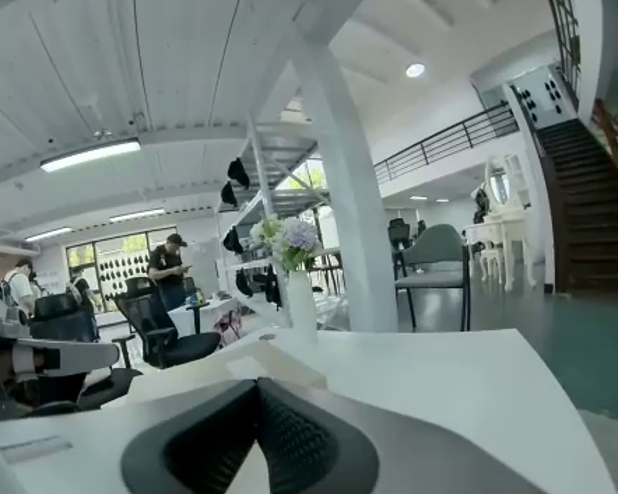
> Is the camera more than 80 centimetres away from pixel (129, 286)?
yep
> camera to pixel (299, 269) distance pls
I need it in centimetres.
58.9 centimetres
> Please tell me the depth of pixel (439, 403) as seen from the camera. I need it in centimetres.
26.2 centimetres
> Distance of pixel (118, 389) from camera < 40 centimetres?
nope
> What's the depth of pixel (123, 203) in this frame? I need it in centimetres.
308.7 centimetres
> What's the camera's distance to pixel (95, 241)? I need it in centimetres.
336.5 centimetres
